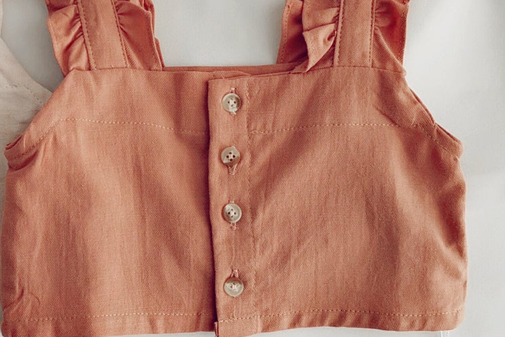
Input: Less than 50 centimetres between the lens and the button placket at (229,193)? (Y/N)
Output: N
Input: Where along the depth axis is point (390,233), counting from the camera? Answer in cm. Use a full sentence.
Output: From the look of it, point (390,233) is 71.0 centimetres from the camera.
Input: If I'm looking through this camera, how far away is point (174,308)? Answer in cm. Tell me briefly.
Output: The distance from the camera to point (174,308) is 71.2 centimetres.
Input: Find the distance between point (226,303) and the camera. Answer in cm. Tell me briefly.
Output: In camera coordinates, point (226,303) has a depth of 70.6 centimetres.
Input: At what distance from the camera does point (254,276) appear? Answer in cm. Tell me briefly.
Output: The depth of point (254,276) is 70.9 centimetres.
